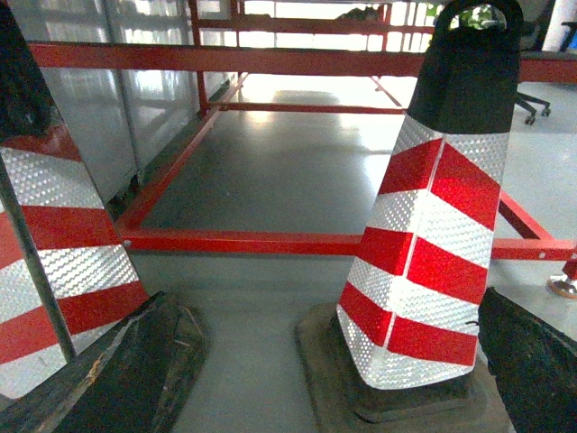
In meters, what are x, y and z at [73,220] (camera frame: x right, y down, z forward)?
(-0.281, -0.007, 0.456)

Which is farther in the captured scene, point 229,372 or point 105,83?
point 105,83

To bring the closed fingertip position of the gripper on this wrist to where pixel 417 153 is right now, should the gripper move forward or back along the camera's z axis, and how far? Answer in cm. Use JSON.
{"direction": "forward", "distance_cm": 36.8}

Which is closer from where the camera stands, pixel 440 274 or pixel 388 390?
pixel 440 274

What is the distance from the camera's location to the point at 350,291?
662 mm

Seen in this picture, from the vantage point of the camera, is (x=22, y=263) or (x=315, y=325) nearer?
(x=22, y=263)

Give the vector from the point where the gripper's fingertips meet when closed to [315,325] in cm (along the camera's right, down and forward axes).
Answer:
(3.3, 19.6, 70.1)

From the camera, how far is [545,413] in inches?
2.99

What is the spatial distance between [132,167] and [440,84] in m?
1.13

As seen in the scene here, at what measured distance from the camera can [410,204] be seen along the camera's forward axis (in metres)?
0.48

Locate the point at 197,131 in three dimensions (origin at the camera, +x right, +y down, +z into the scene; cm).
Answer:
(-44.7, -42.8, 164.3)

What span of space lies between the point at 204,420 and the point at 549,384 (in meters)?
0.68

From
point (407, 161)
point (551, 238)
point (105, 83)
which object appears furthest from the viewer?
point (105, 83)

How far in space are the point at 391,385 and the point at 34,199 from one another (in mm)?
561

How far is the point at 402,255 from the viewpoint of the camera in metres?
0.50

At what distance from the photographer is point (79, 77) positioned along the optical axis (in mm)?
949

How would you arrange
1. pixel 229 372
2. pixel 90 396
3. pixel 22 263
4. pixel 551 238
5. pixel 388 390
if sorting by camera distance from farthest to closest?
pixel 551 238 > pixel 229 372 > pixel 388 390 > pixel 22 263 > pixel 90 396

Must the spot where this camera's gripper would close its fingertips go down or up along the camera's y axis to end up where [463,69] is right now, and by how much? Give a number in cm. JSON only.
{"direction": "up", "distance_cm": 19.9}

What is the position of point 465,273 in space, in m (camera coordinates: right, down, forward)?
(0.242, 0.069, 0.521)

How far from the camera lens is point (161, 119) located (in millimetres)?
1516

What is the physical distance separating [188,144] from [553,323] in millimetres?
1323

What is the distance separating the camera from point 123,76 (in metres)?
1.16

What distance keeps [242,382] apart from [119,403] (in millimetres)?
699

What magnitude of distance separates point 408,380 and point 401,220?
27.5cm

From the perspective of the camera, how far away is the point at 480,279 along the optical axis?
0.53 meters

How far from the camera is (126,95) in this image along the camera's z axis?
3.915ft

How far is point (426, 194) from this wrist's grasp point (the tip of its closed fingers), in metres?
0.40
